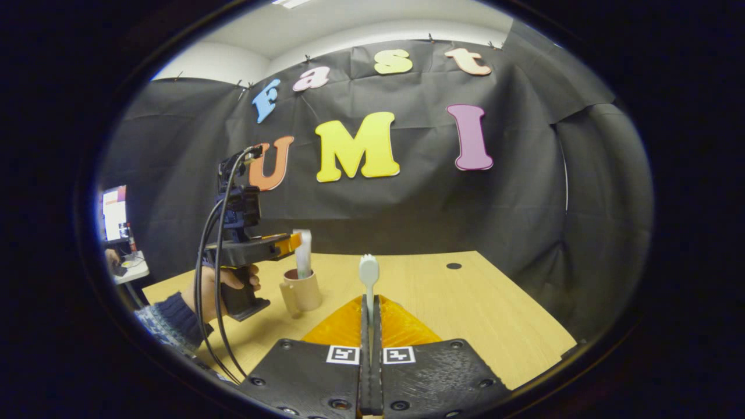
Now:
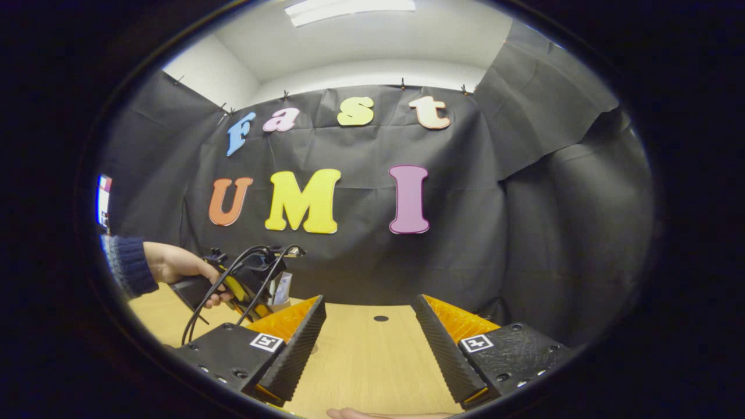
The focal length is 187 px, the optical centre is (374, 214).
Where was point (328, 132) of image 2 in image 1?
[368, 81]
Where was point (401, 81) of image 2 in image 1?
[429, 36]
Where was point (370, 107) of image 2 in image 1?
[406, 57]
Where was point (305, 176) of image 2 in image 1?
[355, 122]
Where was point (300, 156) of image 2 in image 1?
[343, 105]
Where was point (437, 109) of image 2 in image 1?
[475, 59]
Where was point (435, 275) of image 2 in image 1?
[501, 215]
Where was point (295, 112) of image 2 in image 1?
[325, 69]
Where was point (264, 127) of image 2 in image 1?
[294, 88]
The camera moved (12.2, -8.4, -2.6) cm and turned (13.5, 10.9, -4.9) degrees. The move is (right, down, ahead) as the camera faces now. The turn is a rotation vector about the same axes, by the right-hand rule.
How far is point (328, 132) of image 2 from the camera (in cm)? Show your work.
Match in image 1: (368, 81)
Lens distortion: too large to triangulate
Depth by eye: about 87.2 cm
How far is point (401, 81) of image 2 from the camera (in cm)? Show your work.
Match in image 1: (429, 36)
Lens distortion: too large to triangulate
Depth by eye: about 92.4 cm
